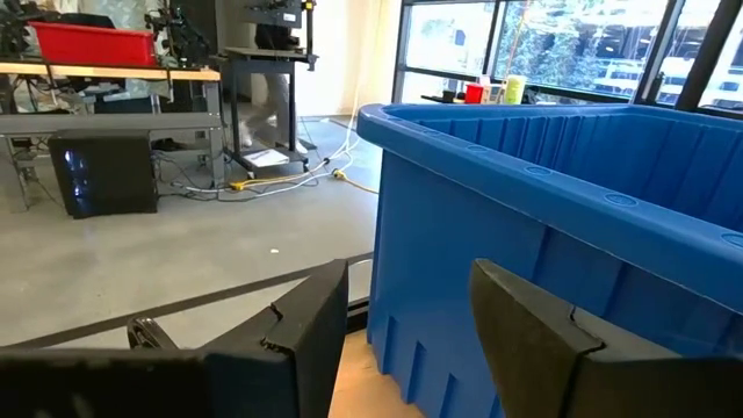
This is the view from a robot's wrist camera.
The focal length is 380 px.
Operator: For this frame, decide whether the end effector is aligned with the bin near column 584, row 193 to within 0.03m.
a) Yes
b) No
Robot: b
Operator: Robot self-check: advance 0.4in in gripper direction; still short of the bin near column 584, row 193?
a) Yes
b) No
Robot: a
